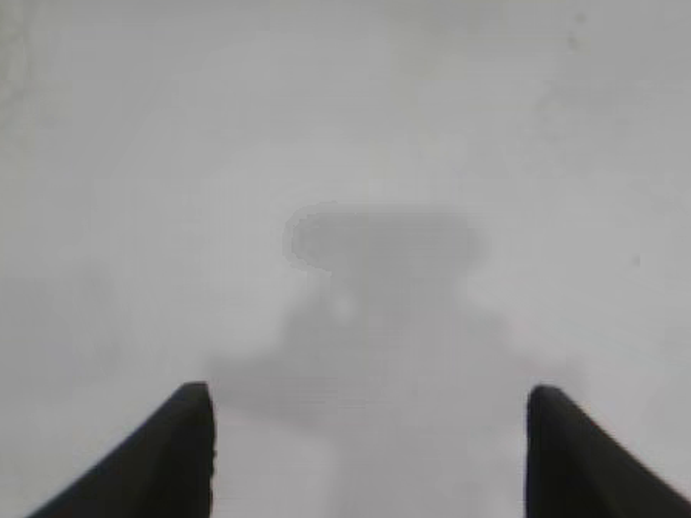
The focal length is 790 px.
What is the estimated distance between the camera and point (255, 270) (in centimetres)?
36.8

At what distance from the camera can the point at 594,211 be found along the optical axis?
36.6cm

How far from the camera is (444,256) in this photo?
0.37 meters

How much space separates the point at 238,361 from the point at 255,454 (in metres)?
0.04

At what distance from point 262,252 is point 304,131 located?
0.06 meters

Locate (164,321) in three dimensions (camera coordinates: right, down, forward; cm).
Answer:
(-8.3, 2.9, 36.9)

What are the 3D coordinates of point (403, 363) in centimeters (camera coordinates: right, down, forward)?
(2.7, 4.8, 36.6)

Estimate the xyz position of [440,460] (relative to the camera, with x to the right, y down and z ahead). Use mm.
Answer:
(43, 92, 364)

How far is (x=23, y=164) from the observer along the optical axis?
14.63 inches

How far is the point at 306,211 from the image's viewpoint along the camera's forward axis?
0.37 m

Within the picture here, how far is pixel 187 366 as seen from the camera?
0.37 meters

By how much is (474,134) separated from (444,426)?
136 millimetres

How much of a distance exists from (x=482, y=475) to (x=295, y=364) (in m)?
0.10

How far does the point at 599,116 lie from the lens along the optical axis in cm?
36.7

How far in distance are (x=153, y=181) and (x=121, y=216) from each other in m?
0.02

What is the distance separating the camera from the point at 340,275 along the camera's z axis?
36.8 cm

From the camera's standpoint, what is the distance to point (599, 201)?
36.7 centimetres

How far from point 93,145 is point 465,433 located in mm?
217
